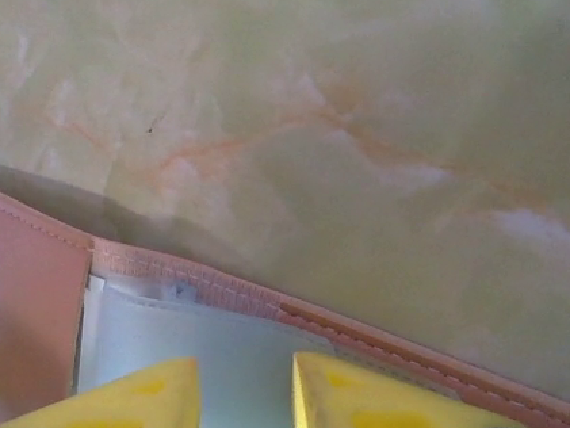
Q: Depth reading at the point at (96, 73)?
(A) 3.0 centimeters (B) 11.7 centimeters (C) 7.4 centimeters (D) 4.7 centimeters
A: (B) 11.7 centimeters
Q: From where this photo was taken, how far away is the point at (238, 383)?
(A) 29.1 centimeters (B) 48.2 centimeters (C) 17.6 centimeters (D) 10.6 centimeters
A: (D) 10.6 centimeters
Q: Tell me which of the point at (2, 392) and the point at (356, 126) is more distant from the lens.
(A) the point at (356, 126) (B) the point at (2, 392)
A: (B) the point at (2, 392)
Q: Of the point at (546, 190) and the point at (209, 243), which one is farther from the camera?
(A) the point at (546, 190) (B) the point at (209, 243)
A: (B) the point at (209, 243)
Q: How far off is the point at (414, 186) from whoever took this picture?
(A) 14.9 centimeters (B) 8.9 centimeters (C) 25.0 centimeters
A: (B) 8.9 centimeters
